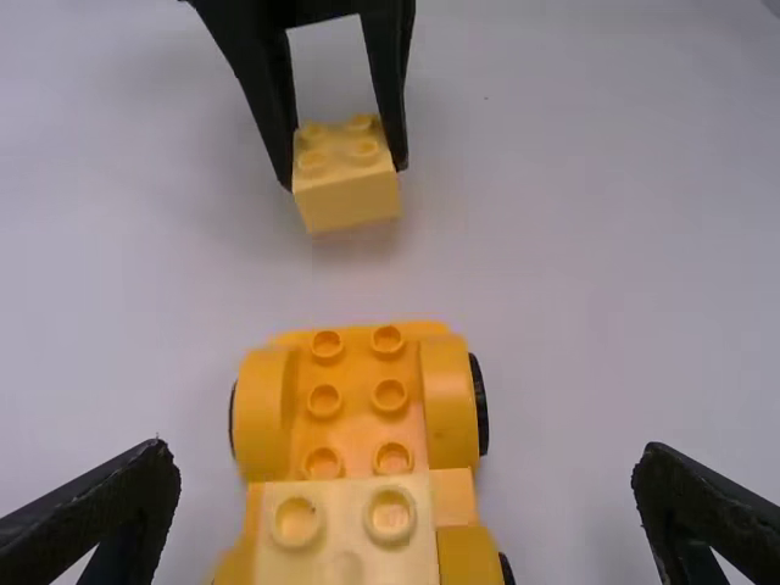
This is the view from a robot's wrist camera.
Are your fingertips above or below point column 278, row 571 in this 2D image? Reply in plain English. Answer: In the 2D image, the fingertips are above point column 278, row 571.
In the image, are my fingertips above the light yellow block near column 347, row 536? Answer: Yes.
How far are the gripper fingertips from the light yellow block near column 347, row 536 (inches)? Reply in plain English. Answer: The gap between the jaw tips and the light yellow block near column 347, row 536 is about 0.7 in.
